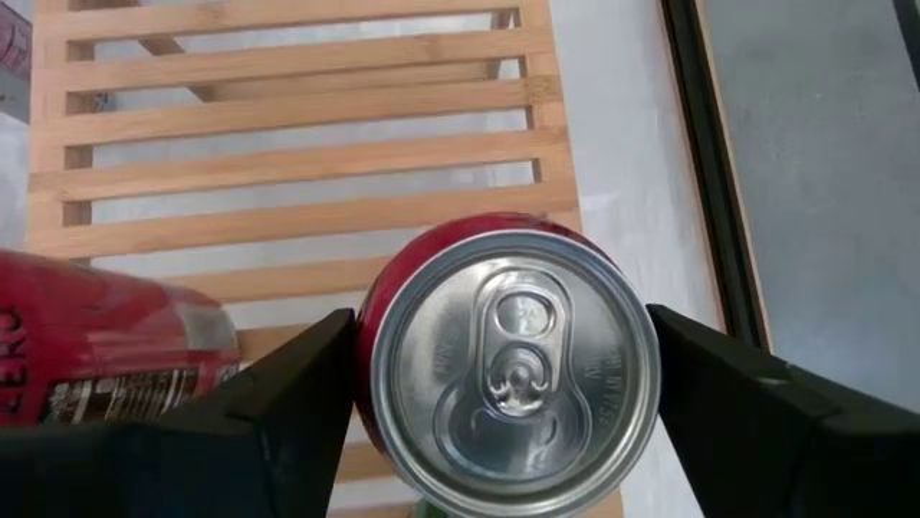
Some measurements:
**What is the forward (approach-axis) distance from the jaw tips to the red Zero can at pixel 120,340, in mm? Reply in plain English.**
The gripper's remaining advance to be level with the red Zero can at pixel 120,340 is 11 millimetres.

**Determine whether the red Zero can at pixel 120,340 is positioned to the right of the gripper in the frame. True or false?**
False

